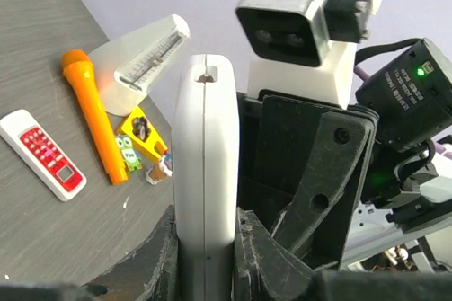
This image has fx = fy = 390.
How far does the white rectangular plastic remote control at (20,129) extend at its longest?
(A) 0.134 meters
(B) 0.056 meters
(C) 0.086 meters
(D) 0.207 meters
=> A
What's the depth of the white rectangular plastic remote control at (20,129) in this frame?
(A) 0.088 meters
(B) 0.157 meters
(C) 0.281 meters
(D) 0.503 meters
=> D
